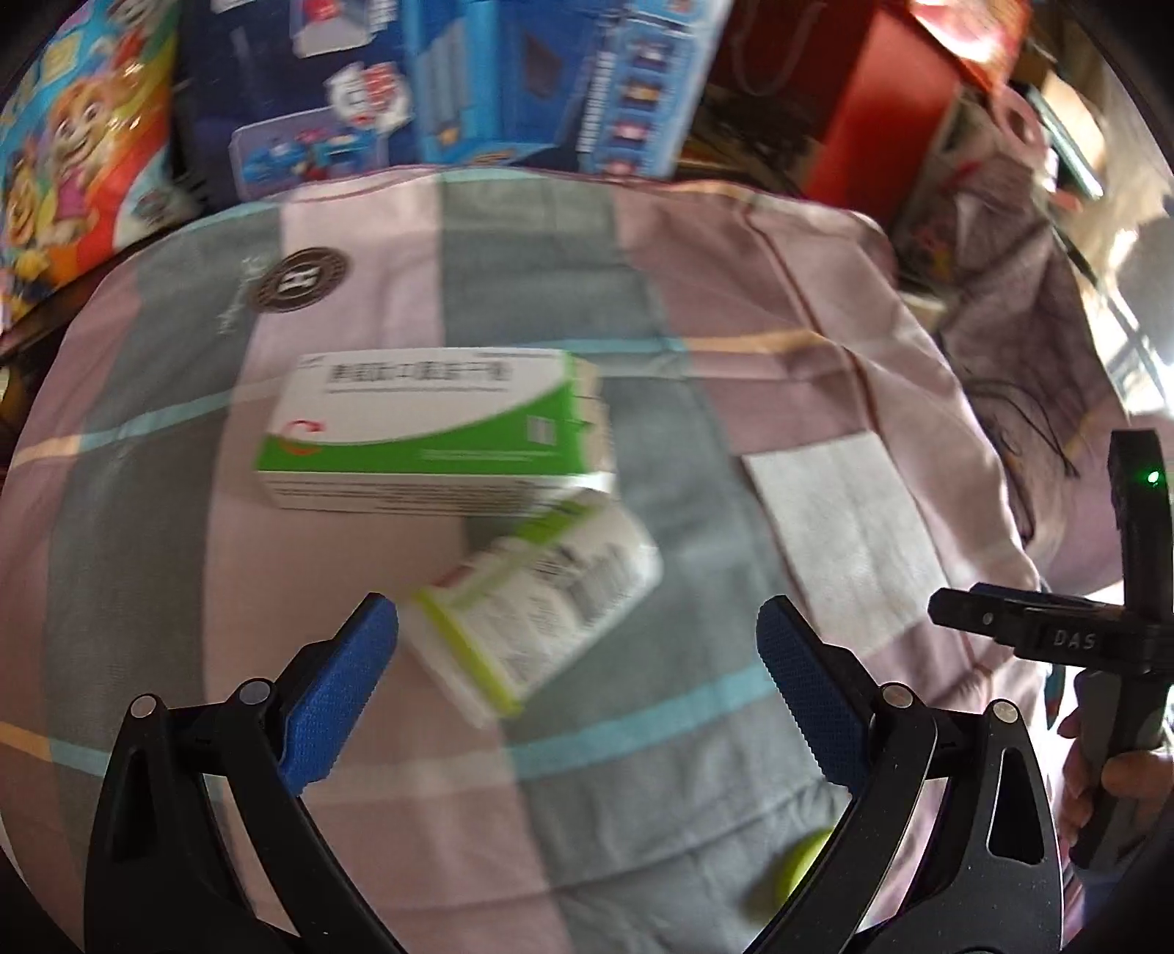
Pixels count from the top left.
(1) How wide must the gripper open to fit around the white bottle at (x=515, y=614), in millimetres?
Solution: ~48 millimetres
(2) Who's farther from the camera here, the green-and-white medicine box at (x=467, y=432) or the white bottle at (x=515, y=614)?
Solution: the green-and-white medicine box
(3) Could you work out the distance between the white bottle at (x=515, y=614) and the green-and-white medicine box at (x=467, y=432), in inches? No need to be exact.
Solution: ~3 inches
